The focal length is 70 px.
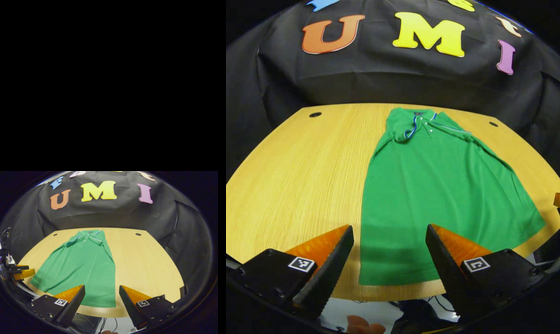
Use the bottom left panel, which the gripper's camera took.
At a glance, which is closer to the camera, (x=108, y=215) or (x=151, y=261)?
(x=151, y=261)

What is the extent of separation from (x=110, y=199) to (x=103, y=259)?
641 millimetres

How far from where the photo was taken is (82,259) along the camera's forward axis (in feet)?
1.048

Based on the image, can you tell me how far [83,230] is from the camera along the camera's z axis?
604 mm

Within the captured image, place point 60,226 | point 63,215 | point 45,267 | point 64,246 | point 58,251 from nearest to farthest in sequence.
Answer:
1. point 45,267
2. point 58,251
3. point 64,246
4. point 63,215
5. point 60,226

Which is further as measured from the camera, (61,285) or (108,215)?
(108,215)

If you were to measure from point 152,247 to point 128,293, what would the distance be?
1.349ft

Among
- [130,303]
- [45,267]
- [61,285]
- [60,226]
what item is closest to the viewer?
[130,303]

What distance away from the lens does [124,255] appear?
0.352 metres

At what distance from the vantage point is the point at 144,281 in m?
0.228

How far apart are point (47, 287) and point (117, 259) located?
13.40 inches

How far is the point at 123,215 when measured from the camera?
2.025 feet

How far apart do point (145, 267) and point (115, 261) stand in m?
0.141

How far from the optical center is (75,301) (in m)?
0.077

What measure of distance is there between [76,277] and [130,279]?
0.662ft

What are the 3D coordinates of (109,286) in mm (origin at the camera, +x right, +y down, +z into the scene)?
(4, 128, 218)

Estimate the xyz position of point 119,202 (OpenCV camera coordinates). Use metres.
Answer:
(0.114, -0.536, 0.528)

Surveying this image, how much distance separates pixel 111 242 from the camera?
46.2cm

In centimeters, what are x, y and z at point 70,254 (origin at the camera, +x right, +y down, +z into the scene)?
(-20.2, 1.2, 34.6)

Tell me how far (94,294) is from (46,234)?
3.654ft

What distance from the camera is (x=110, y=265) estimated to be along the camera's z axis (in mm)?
297

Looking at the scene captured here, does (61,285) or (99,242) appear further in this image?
(99,242)

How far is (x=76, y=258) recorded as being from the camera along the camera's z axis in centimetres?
32.4
